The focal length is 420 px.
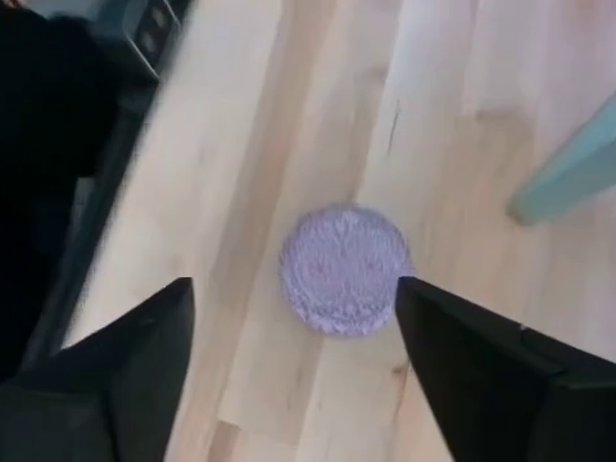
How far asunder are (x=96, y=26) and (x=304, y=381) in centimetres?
22.2

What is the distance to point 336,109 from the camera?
0.258 meters

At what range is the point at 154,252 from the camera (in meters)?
0.238

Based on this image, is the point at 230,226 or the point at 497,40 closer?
the point at 230,226

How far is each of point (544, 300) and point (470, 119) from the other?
108 millimetres

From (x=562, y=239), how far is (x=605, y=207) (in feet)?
0.097

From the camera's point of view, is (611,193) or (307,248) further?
(611,193)

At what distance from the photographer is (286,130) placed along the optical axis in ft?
0.837

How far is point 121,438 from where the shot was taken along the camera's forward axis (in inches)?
2.38

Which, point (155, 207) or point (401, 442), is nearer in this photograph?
point (401, 442)

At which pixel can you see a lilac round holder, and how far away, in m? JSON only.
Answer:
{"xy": [345, 271], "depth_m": 0.194}

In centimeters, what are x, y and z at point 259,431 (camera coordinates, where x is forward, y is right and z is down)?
(21.4, -2.5, 10.4)

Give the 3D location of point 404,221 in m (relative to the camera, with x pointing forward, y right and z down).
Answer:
(0.240, 0.053, -0.005)

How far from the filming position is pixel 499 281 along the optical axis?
23.1 centimetres

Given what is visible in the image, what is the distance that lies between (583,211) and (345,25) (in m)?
0.177

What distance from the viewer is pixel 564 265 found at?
233 millimetres

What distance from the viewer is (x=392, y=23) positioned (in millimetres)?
272

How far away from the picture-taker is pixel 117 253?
0.238 metres
